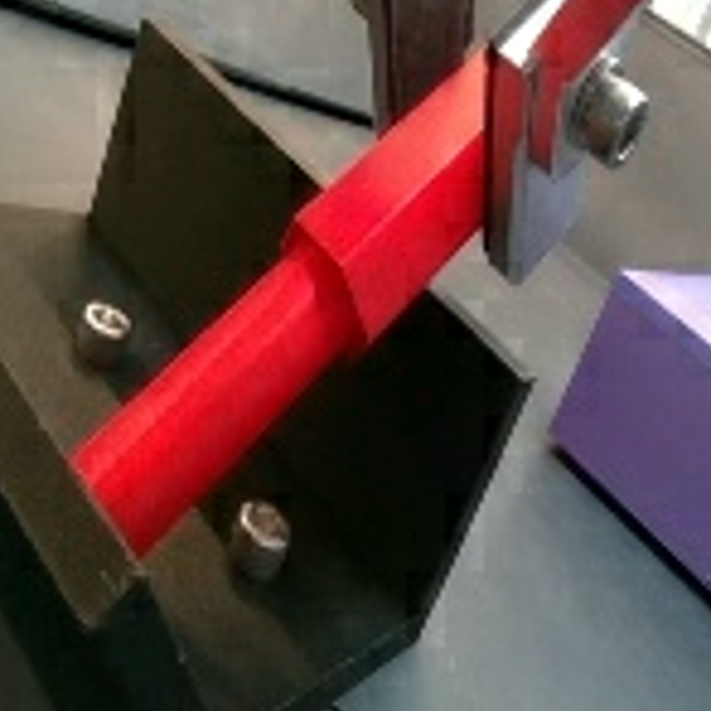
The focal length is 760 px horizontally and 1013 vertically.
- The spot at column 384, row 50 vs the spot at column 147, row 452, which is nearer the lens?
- the spot at column 147, row 452
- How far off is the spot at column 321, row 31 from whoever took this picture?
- 482 millimeters
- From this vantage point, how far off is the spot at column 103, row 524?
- 76 millimeters
